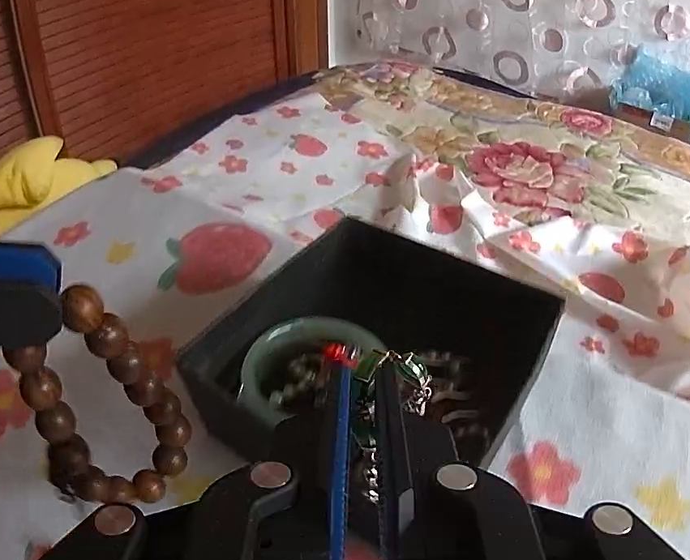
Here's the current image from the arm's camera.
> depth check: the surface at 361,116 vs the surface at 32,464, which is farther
The surface at 361,116
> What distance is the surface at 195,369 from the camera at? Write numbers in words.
Twenty-one centimetres
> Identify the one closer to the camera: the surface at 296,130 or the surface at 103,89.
The surface at 103,89
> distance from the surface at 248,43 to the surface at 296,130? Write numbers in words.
Thirty-four centimetres
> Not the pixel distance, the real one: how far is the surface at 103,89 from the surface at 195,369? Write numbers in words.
Eighty-eight centimetres
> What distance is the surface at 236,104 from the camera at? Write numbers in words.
One hundred eleven centimetres
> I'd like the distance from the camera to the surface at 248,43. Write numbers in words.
One hundred fifteen centimetres
